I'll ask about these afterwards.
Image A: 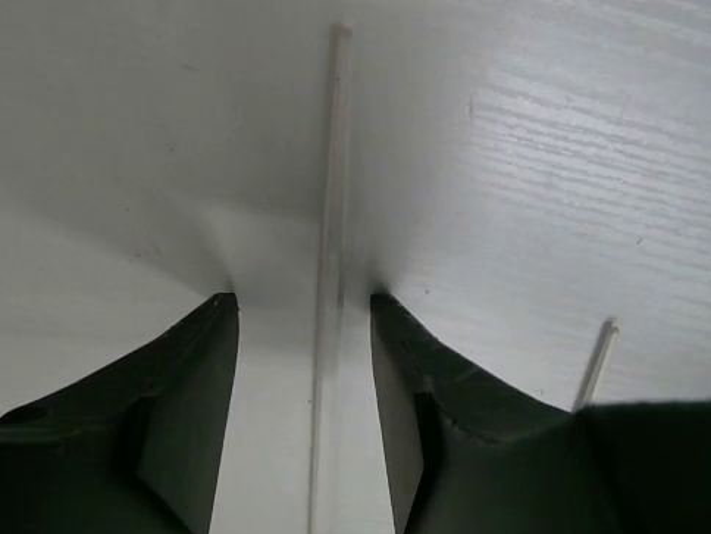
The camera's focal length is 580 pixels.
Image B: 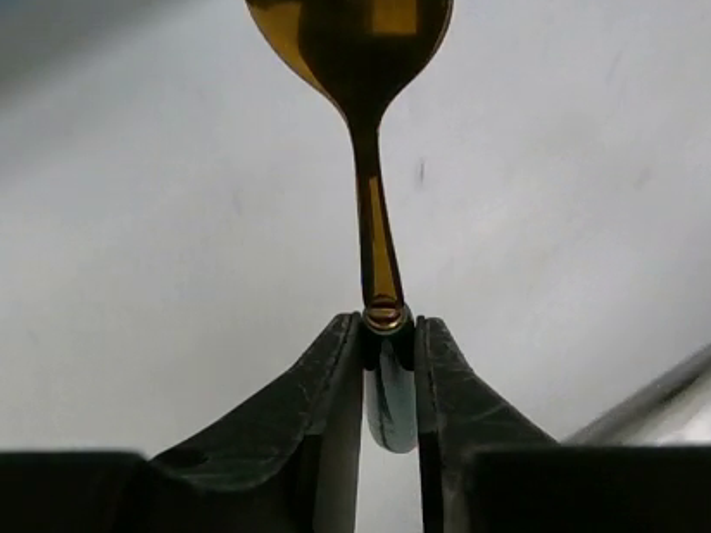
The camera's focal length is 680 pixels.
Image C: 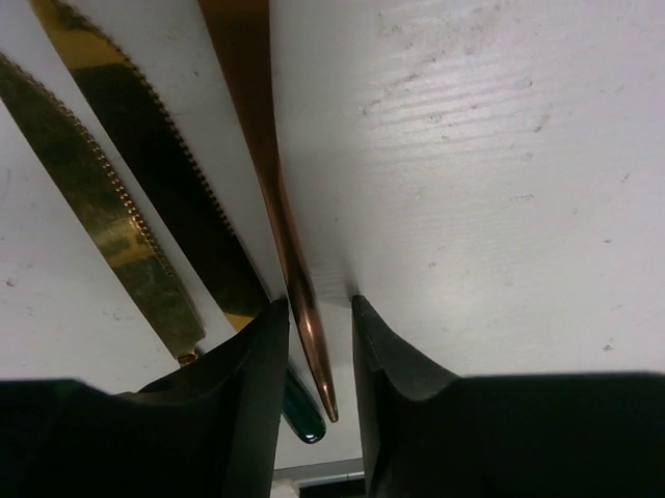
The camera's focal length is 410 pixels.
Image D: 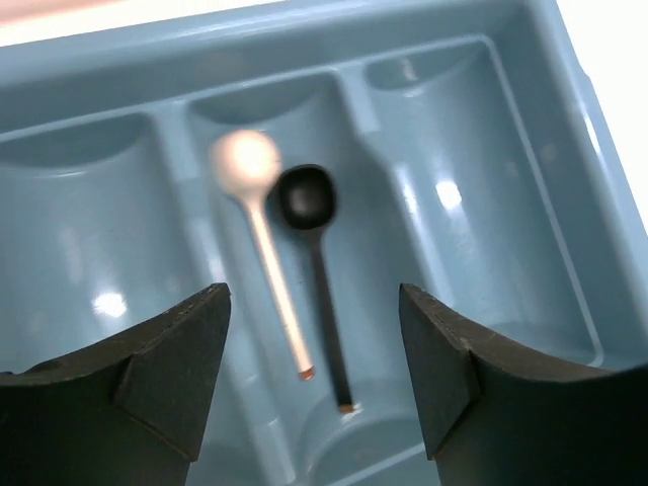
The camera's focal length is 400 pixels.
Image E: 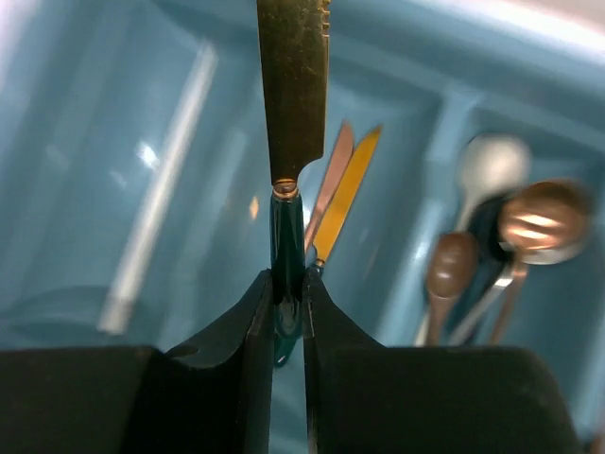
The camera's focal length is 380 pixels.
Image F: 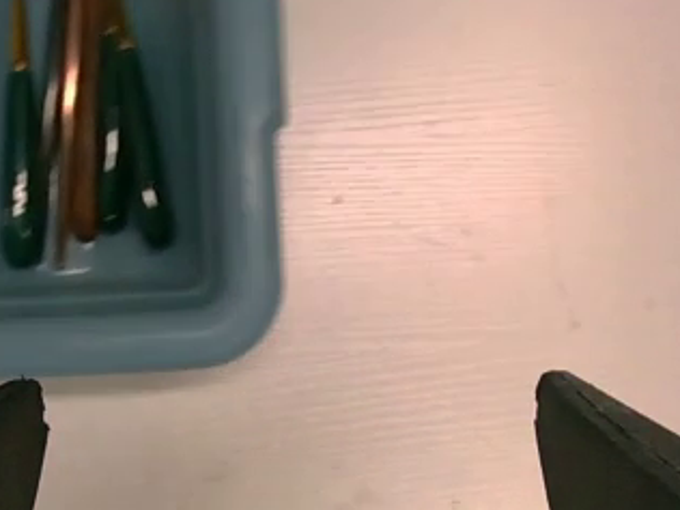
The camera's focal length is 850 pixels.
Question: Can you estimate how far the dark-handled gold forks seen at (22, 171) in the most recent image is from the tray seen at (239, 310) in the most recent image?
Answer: Around 128 millimetres.

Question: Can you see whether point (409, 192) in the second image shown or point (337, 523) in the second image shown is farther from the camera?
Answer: Point (409, 192) in the second image shown.

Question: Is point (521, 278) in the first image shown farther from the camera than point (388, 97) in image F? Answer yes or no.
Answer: No.

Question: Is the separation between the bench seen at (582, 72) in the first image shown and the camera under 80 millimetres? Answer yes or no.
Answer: No.

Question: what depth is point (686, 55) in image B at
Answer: Around 307 millimetres.

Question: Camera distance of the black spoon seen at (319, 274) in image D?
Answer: Around 270 millimetres.

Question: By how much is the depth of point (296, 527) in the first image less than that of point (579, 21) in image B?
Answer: 45 millimetres.

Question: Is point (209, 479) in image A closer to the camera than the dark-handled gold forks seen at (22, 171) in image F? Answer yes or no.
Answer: Yes.

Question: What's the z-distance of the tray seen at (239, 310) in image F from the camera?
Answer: Around 288 millimetres.

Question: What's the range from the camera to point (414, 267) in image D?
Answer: Around 238 millimetres.

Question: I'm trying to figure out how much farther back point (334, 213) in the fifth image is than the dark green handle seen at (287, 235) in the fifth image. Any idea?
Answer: Around 153 millimetres.

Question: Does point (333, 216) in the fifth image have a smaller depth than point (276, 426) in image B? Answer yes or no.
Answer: No.

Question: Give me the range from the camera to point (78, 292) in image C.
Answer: Around 137 millimetres.

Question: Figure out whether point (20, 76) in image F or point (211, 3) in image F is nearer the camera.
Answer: Point (211, 3) in image F.

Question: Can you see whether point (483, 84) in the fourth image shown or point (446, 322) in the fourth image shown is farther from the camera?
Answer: Point (483, 84) in the fourth image shown.

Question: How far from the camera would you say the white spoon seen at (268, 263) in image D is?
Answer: Around 266 millimetres.

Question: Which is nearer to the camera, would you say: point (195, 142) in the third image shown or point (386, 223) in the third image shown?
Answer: Point (195, 142) in the third image shown.

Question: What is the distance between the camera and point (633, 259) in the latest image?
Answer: Around 403 millimetres.

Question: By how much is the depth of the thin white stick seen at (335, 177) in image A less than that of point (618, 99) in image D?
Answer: 245 millimetres.

